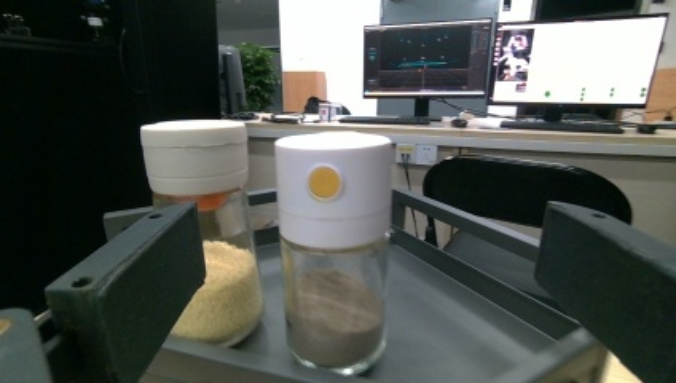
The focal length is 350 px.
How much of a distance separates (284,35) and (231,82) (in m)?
2.559

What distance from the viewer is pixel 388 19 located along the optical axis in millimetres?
3699

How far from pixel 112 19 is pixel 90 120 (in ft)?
1.360

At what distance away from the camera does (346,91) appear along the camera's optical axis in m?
4.036

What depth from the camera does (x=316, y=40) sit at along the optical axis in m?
4.057

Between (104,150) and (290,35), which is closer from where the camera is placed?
(104,150)

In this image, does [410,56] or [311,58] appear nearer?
[410,56]

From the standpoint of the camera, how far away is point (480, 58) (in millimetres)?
1672

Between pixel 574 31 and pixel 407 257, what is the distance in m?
1.594

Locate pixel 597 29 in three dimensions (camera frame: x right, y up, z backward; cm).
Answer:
(107.6, 67.1, -142.6)

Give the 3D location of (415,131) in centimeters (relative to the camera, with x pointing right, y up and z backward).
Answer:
(34.4, 26.4, -153.1)

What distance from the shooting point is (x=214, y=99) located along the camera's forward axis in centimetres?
146.4

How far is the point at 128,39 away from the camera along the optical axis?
1.363 m

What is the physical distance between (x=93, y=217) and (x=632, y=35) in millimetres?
2277

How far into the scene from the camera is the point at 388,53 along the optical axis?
180.2cm

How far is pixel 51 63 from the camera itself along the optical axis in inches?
46.39

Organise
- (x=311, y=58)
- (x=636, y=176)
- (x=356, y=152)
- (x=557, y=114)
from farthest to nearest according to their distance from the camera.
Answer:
(x=311, y=58) > (x=557, y=114) > (x=636, y=176) > (x=356, y=152)

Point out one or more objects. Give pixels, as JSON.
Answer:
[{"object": "grain jar", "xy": [208, 232]}, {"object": "brown-powder jar", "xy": [334, 256]}]
